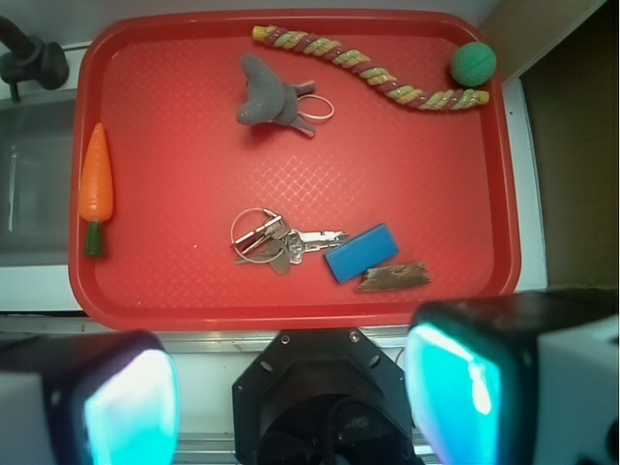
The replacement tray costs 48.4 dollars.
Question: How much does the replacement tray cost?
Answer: The replacement tray costs 48.4 dollars.

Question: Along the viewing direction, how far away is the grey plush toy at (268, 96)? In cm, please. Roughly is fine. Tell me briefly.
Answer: 26cm from the camera.

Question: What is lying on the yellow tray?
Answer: The tray is red, not yellow; it holds various small objects.

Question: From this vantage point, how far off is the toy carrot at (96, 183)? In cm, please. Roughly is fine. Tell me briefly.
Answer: Depth: 29cm.

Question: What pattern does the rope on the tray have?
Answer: It has twisted, spiralling stripes of yellow and dark red.

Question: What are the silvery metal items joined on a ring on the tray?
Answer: A bunch of keys

